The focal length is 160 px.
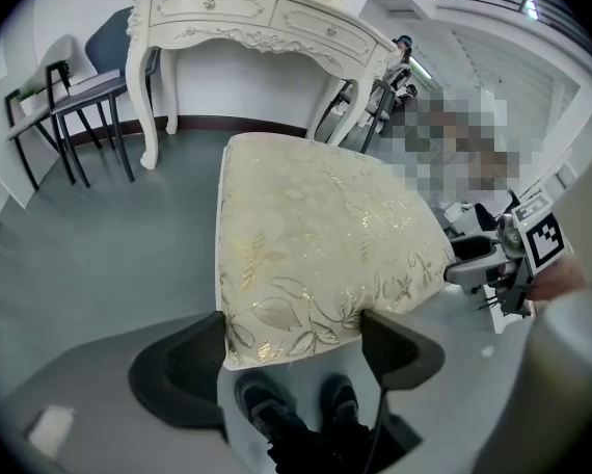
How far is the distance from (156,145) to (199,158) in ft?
0.756

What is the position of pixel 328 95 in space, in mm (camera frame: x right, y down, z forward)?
(208, -876, 766)

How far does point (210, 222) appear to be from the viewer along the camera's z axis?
539 mm

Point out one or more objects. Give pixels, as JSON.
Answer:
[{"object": "white carved dressing table", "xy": [260, 19]}]

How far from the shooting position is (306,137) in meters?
1.045

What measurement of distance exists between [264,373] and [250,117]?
51.72 inches

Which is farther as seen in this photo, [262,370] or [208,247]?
[208,247]

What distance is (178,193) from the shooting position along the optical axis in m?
0.553

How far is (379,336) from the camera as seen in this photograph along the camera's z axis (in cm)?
6.5

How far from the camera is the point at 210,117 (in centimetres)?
79.0

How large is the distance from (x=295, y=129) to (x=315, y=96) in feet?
0.894

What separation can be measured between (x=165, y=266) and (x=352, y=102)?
100.1cm

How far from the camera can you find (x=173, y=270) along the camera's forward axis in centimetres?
41.2

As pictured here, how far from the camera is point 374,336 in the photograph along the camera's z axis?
6.9cm

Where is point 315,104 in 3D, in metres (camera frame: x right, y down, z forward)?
(0.136, -0.897, 0.876)

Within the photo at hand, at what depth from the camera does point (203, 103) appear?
27.56 inches

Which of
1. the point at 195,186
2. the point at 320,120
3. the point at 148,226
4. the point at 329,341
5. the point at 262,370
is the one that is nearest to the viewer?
the point at 329,341

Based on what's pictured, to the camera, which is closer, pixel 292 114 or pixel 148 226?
pixel 148 226
